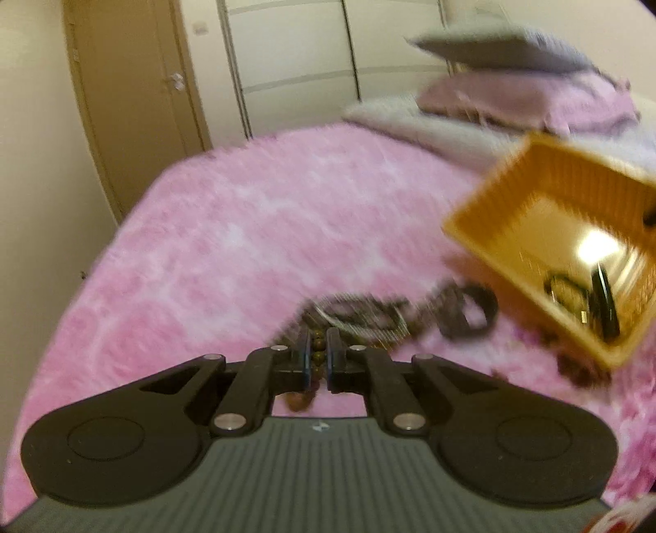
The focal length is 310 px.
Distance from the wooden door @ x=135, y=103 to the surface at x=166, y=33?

approximately 0.53 metres

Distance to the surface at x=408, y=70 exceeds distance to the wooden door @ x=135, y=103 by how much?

approximately 0.38 metres

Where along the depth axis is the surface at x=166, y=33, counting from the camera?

approximately 1.45 metres

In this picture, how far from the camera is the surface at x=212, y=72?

approximately 1.70 metres

